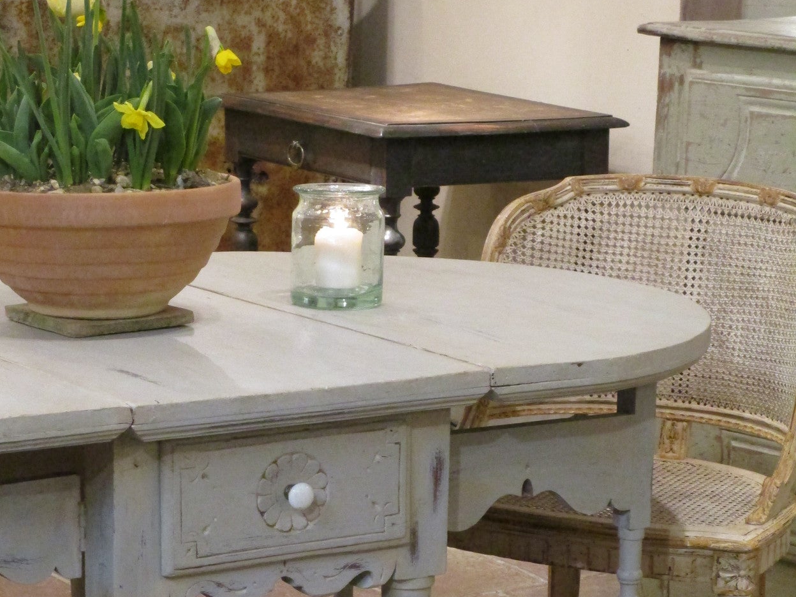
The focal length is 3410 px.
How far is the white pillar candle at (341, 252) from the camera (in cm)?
425.9
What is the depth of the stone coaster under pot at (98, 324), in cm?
400.3
